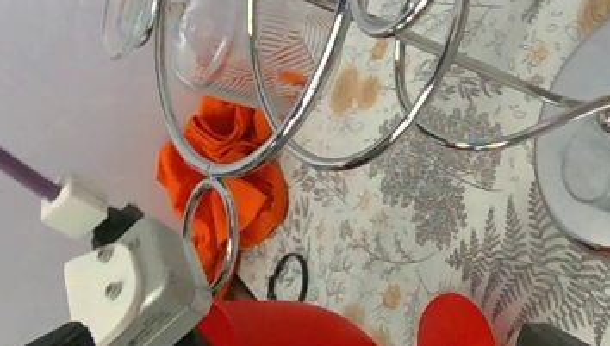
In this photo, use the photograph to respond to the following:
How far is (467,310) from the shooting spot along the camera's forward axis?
44.8 centimetres

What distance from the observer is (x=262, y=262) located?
751mm

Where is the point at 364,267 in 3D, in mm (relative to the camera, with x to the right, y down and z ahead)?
(48, 78, 601)

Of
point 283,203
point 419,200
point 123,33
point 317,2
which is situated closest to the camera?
point 317,2

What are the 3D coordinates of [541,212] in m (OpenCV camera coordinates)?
(0.145, 0.025, 0.454)

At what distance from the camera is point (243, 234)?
759 mm

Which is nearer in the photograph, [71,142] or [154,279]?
[154,279]

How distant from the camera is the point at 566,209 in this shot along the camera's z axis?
413 mm

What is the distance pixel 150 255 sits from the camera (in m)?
0.262

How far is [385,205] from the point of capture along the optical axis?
59.4 centimetres

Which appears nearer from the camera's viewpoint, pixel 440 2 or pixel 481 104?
pixel 481 104

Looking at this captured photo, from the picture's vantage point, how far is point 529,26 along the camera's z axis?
0.503 metres

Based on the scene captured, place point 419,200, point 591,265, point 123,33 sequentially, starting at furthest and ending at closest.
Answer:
1. point 419,200
2. point 591,265
3. point 123,33

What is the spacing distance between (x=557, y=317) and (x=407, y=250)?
0.152m

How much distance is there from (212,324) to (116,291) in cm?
11.4

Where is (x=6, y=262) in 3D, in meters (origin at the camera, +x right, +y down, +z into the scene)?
(-0.312, 0.095, 0.774)

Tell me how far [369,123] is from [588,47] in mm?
239

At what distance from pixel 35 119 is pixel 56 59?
0.207 feet

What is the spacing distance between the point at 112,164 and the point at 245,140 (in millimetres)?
144

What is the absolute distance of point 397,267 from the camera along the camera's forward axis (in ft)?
1.854

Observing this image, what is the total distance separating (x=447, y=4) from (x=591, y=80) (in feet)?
0.623

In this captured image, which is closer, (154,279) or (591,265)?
(154,279)

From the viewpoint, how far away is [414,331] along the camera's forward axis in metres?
0.530
